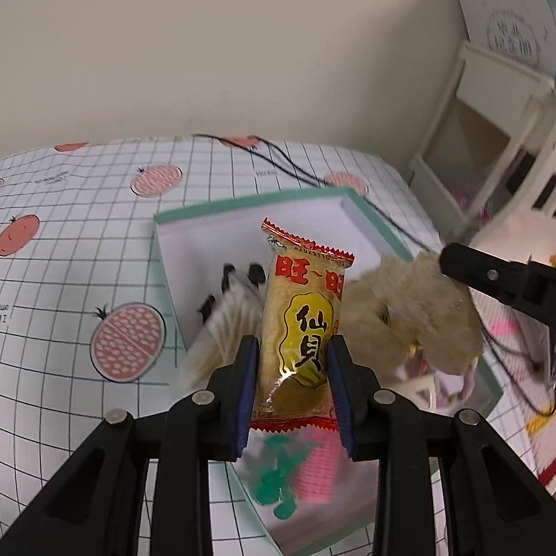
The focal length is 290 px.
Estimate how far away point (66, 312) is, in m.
0.19
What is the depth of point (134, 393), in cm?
17.1
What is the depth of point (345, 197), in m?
0.34
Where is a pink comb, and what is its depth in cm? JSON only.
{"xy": [315, 477], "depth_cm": 14.1}
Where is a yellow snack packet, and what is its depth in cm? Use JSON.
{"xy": [305, 280], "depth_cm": 12.7}
